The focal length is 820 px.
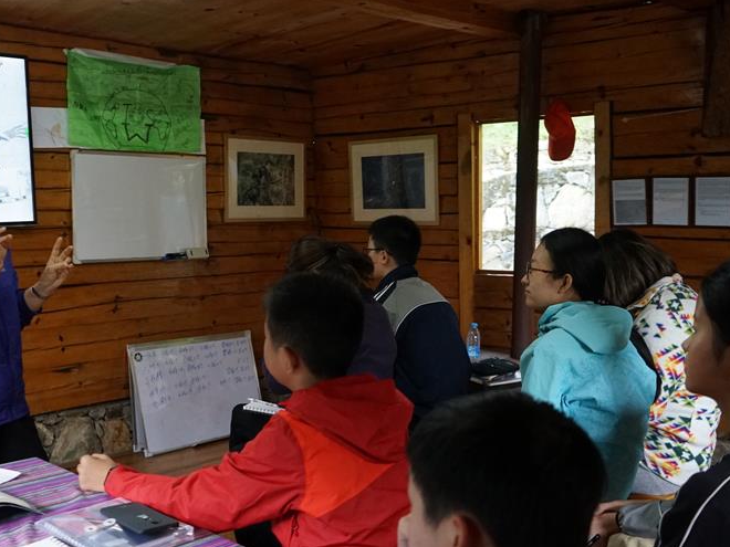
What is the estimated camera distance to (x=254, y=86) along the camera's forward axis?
5660 mm

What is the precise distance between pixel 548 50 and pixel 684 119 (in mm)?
888

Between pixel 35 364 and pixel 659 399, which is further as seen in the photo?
pixel 35 364

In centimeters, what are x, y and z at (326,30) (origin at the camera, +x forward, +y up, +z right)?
(488, 143, -23)

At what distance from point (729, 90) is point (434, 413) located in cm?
369

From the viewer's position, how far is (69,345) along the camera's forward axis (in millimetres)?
4674

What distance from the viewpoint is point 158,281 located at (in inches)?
202

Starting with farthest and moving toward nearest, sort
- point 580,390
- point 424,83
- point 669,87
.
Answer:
point 424,83 → point 669,87 → point 580,390

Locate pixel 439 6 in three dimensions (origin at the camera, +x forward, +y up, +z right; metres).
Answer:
(4.30, 1.37, 0.38)

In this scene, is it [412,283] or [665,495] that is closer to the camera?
[665,495]

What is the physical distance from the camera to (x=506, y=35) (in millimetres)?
4842

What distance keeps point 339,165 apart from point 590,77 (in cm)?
189

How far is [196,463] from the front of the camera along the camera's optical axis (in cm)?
475

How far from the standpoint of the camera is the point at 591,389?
232cm

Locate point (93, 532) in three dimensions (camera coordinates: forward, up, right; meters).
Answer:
(1.61, -0.52, -0.55)

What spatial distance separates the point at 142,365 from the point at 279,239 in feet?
4.74

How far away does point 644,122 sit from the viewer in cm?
457

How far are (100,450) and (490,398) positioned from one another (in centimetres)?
429

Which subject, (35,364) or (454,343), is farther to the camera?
(35,364)

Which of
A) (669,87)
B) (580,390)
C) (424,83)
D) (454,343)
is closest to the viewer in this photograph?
(580,390)

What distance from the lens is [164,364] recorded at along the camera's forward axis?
504 cm

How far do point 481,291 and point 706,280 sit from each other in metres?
3.77

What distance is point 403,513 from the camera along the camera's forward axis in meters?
1.68
